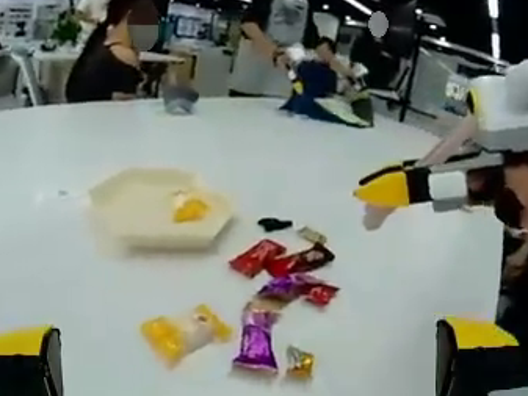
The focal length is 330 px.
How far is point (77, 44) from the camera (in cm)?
266.5
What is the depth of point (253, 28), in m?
1.47
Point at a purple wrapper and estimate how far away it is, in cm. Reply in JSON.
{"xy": [256, 340], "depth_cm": 27.0}
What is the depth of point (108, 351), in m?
0.24
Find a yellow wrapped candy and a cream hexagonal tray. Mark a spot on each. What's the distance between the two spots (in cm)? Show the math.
Yellow wrapped candy: at (184, 332), depth ~ 26.4 cm
Cream hexagonal tray: at (159, 208), depth ~ 47.2 cm
Difference in the image plane ~ 11.2 cm
Depth difference = 47.2 - 26.4 = 20.8 cm
Total distance = sqrt(difference in the image plane**2 + depth difference**2) = sqrt(11.2**2 + 20.8**2) = 23.6 cm
